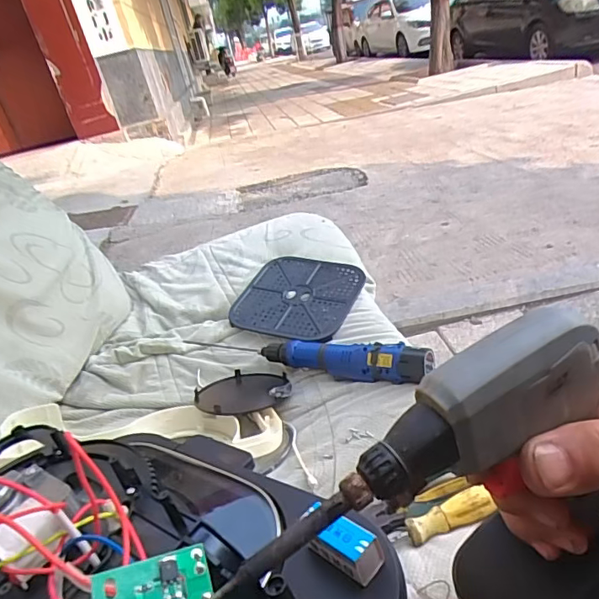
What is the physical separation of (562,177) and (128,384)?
2.264 meters

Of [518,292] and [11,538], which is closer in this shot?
[11,538]

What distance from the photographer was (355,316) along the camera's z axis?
84.7 centimetres

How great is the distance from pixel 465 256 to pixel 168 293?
115.0 cm

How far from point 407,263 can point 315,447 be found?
1.235 meters

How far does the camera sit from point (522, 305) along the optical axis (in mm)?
1420

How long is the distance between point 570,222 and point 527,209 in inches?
8.37

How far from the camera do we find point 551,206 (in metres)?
2.030

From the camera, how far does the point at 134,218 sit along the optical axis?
251.8 cm

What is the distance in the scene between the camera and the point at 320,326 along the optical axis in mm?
844

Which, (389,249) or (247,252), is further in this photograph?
(389,249)

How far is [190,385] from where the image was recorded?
803 millimetres

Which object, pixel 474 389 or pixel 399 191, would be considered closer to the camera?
pixel 474 389

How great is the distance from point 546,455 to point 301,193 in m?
2.583

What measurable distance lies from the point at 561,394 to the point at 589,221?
1923 mm

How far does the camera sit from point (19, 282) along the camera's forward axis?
2.580ft

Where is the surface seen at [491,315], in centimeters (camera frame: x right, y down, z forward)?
(54.1, 4.4, 139.8)

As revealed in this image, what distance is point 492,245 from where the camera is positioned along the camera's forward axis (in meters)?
1.825

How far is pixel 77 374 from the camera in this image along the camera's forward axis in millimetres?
827

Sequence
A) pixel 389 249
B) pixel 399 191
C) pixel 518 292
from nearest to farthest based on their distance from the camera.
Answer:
1. pixel 518 292
2. pixel 389 249
3. pixel 399 191

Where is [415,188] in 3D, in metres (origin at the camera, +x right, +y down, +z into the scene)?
(0.580, -0.559, 2.488)

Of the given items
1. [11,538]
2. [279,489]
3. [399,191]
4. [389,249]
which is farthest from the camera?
[399,191]

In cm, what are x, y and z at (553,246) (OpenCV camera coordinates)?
(87.4, -18.4, 171.1)
